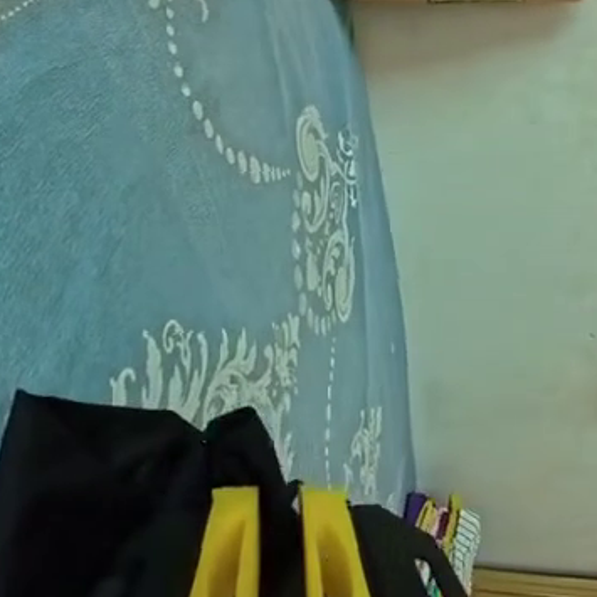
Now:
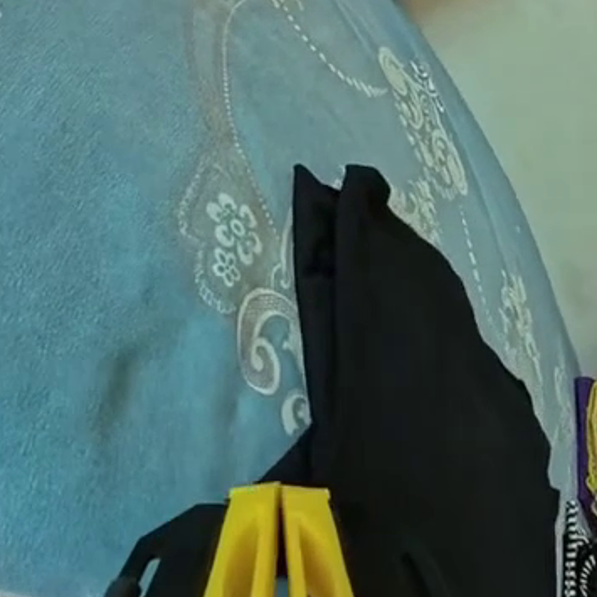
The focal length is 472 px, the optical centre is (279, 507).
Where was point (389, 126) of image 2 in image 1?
[270, 234]
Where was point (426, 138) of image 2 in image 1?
[318, 246]
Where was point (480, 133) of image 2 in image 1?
[387, 231]
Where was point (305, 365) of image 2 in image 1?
out of view
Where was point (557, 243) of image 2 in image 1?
[428, 361]
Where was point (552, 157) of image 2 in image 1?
[456, 276]
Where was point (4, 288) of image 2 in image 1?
out of view
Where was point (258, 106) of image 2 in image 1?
out of view
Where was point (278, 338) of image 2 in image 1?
out of view
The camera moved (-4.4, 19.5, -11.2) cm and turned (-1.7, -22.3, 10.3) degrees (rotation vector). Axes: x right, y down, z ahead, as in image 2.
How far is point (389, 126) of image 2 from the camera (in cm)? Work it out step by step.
In image 1: (270, 234)
Lens distortion: too large to triangulate
Depth ≈ 40.7 cm
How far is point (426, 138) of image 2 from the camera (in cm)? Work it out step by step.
In image 1: (318, 246)
Lens distortion: too large to triangulate
Depth ≈ 48.7 cm
